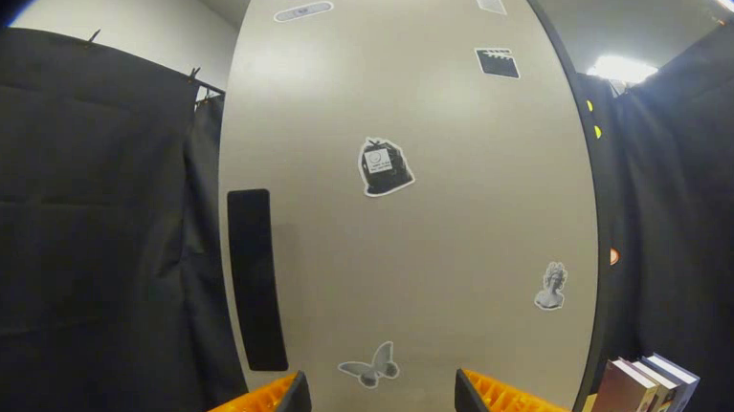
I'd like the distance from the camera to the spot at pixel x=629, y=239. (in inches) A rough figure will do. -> About 27 in
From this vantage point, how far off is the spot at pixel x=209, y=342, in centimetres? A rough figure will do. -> About 83 cm
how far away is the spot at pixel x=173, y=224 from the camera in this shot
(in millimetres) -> About 971 mm
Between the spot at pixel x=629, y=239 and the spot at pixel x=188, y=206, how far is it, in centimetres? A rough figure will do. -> About 148 cm
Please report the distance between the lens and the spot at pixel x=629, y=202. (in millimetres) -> About 702 mm
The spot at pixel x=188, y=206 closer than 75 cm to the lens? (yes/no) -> No
